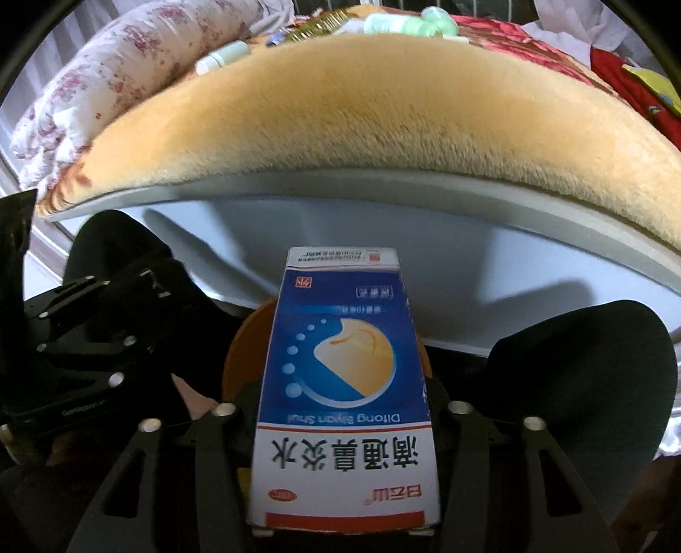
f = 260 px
Relative to the camera, the orange bin at pixel column 238, row 357 sits at a depth of 29.8 centimeters.
The spot at pixel column 370, row 241 is more remote from the camera than the spot at pixel column 324, row 309 by 12.5 centimeters.
Of the spot at pixel column 552, row 233 and the spot at pixel column 525, row 126, the more remote from the camera is the spot at pixel column 552, row 233.
